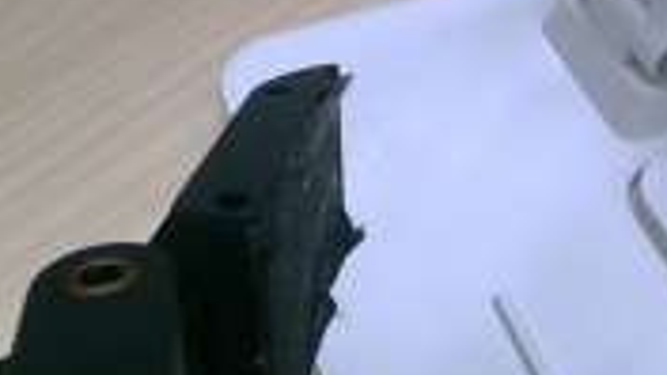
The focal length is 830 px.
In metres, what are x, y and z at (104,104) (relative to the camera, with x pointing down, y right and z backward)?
(-0.022, -0.059, -0.226)

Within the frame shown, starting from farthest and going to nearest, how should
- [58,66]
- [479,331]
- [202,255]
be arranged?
1. [58,66]
2. [479,331]
3. [202,255]

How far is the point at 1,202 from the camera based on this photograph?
0.686ft

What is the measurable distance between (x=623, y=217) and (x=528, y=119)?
0.114 feet

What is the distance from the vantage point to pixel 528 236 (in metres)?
0.181

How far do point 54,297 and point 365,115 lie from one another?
0.458 feet

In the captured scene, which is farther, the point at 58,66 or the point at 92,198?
the point at 58,66

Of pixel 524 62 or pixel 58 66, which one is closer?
pixel 524 62

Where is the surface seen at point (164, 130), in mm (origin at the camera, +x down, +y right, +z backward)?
(-15, -42, -220)

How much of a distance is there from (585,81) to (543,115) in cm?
1.6

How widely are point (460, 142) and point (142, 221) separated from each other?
7.7cm

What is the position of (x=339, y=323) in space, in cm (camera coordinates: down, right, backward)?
(2.7, 0.2, -17.1)

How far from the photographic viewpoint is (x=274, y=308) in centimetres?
7.7

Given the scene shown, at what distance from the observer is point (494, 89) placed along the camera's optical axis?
20.7cm

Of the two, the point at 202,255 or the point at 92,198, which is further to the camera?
the point at 92,198

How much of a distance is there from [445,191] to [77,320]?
0.131m

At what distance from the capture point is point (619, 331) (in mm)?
167

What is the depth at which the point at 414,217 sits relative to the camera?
0.608 feet

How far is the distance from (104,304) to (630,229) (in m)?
0.141

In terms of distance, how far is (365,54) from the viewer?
21.4 centimetres

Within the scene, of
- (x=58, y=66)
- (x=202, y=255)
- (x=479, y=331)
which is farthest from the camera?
(x=58, y=66)

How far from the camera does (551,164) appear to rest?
0.192 meters

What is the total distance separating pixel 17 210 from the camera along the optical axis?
20.7 centimetres
